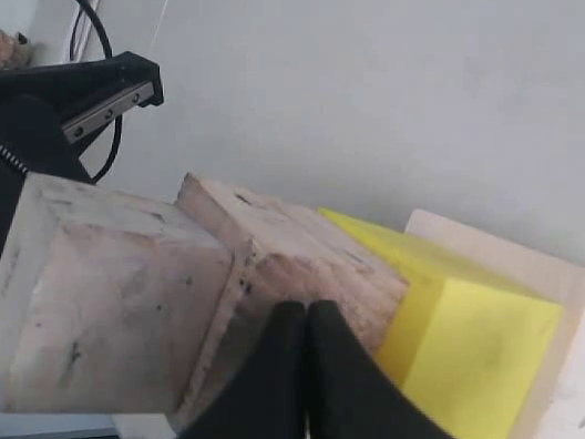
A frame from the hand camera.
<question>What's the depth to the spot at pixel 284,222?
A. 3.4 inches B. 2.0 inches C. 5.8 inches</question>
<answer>C</answer>
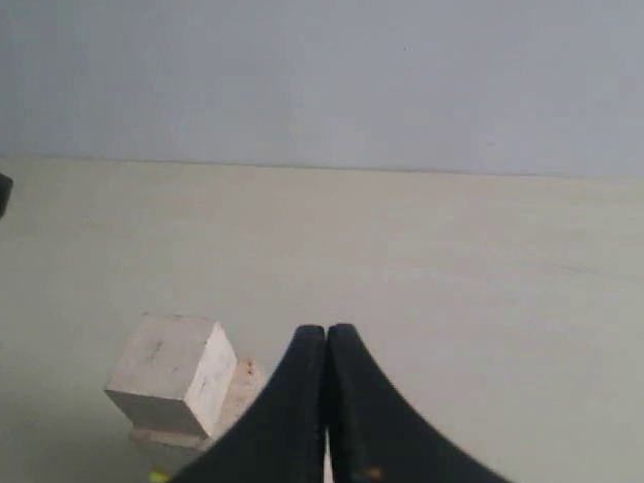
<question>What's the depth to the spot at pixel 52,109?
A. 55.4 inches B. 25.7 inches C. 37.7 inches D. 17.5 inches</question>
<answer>B</answer>
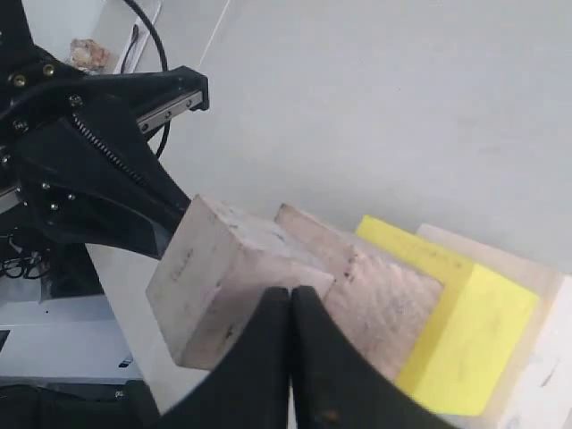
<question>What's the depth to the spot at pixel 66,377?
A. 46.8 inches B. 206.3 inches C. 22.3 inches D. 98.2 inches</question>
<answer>A</answer>
